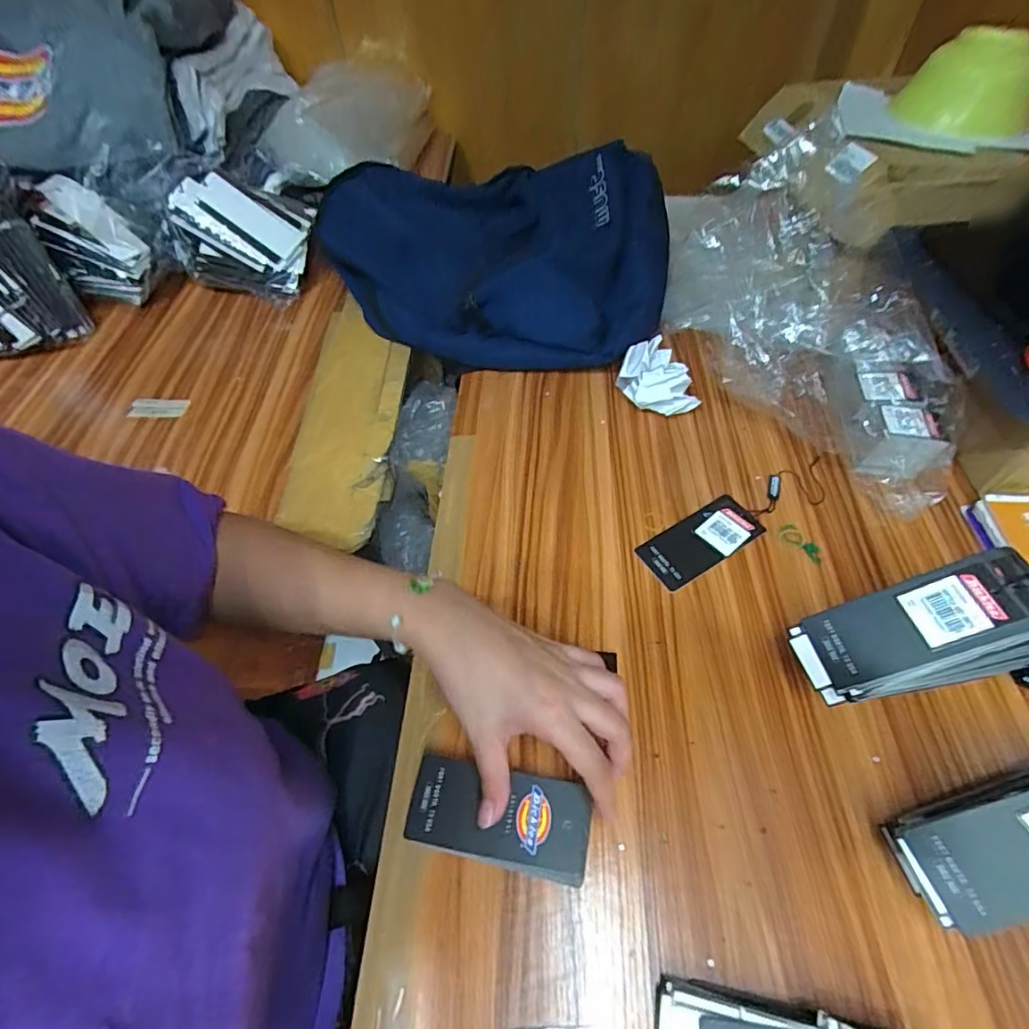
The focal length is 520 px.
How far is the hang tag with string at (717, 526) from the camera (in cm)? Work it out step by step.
Edge pixels: (644, 565), (783, 479)
Actual span ≈ 14.4 cm
Span in pixels = sqrt((783 - 644)^2 + (565 - 479)^2) = 163 px
Depth = focal length * actual span / span in pixels = 520 * 14.4 / 163 = 45.9 cm
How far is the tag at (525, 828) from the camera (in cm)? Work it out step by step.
Edge pixels: (410, 800), (589, 837)
Actual span ≈ 11.5 cm
Span in pixels = sqrt((589 - 410)^2 + (837 - 800)^2) = 183 px
Depth = focal length * actual span / span in pixels = 520 * 11.5 / 183 = 32.7 cm
